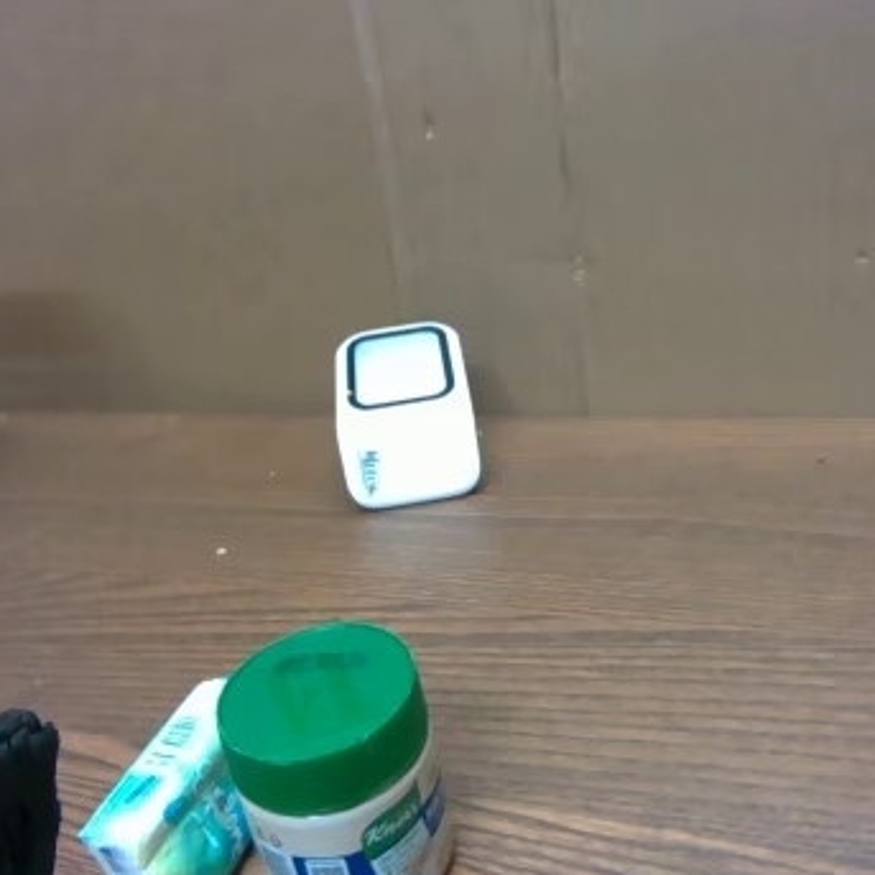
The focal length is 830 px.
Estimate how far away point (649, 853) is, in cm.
29.2
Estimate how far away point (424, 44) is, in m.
0.574
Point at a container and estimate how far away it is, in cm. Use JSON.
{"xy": [322, 705], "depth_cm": 26.0}
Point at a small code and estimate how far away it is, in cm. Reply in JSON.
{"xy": [279, 863], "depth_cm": 26.1}
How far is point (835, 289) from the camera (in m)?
0.557
